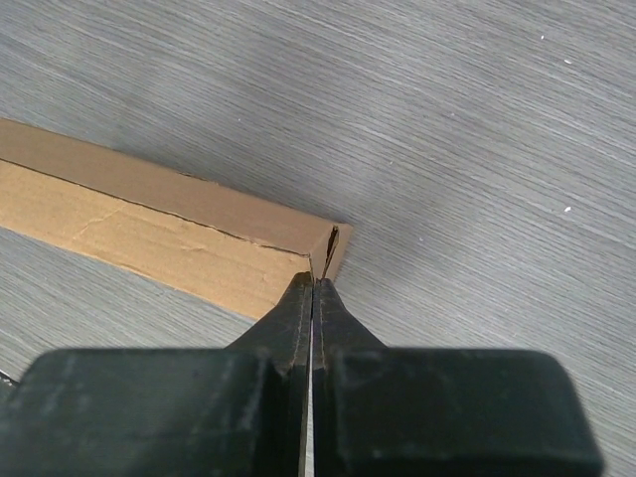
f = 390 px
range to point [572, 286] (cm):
24.1
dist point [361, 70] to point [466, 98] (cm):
7.0
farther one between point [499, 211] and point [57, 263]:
point [57, 263]
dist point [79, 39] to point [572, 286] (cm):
37.7
